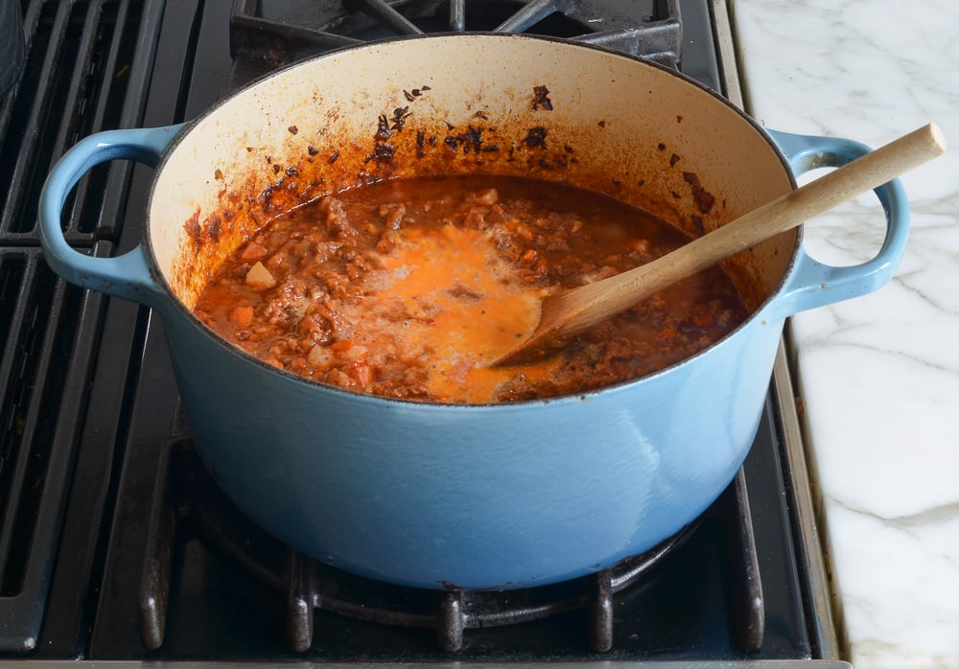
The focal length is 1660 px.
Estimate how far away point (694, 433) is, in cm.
64.9
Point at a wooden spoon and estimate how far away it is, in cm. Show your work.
Position in the image: (721, 242)
Edge pixels: (491, 365), (940, 135)
Span in the image = √((940 − 491)² + (365 − 135)²) = 504 px
Physical span ≈ 21.0 cm
Depth = focal length × physical span / span in the image = 1660 × 21.0 / 504 = 69.2 cm
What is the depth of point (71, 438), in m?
0.756
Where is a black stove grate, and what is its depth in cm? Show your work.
Position in the image: (411, 602)
Edge pixels: (148, 554), (761, 602)
Span in the image = √((761 − 148)² + (602 − 554)²) = 615 px
Physical span ≈ 26.3 cm
Depth = focal length × physical span / span in the image = 1660 × 26.3 / 615 = 71.0 cm
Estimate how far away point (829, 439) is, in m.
0.797
